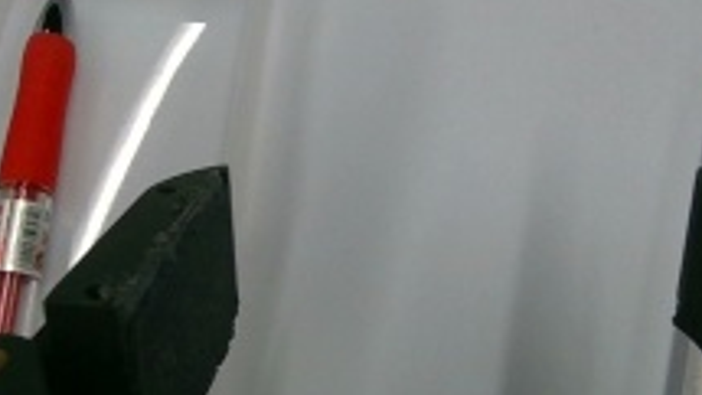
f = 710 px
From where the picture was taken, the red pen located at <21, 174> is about 15.3cm away.
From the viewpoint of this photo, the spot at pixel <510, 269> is 15.0cm away.
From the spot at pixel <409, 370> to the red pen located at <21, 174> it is 9.1cm.
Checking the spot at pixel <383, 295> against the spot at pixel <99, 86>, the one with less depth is the spot at pixel <383, 295>.
